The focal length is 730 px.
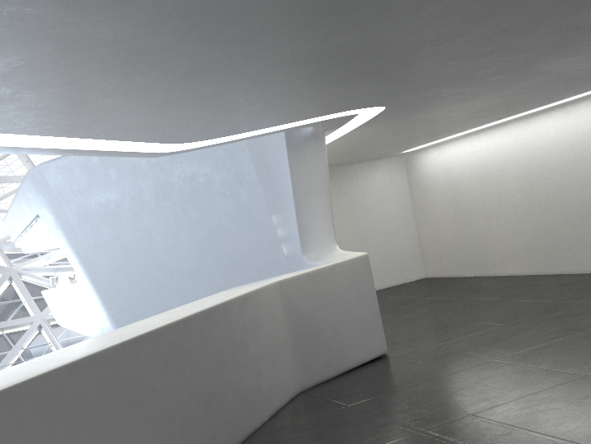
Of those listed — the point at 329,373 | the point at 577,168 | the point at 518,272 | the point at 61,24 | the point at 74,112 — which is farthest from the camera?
the point at 518,272

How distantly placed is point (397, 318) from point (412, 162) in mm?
7536

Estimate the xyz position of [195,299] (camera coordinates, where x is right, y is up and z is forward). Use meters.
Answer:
(-2.54, -1.96, 18.35)

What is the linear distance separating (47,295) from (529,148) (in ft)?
82.6

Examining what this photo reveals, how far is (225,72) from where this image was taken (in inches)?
249

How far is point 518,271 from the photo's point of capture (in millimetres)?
18717

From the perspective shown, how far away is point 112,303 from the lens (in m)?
20.7

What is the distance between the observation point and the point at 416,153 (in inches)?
857

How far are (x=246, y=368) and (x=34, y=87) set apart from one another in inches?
191

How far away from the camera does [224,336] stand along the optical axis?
8679 mm

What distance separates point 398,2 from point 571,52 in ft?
16.1

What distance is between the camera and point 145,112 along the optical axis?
23.3 ft

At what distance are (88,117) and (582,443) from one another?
5.36 meters

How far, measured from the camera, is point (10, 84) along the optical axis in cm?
512

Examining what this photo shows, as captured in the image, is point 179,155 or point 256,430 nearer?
point 256,430

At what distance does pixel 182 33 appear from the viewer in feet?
16.2

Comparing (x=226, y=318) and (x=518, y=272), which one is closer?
(x=226, y=318)

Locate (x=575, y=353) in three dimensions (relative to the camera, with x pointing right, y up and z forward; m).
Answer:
(3.72, -1.75, 9.70)

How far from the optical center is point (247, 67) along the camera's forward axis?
20.9ft

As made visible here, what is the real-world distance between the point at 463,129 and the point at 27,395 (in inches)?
556

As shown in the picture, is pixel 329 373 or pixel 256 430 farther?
pixel 329 373

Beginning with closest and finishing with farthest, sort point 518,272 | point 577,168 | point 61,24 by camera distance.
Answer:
1. point 61,24
2. point 577,168
3. point 518,272

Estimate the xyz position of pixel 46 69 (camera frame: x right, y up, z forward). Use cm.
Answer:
(-171, 104, 498)
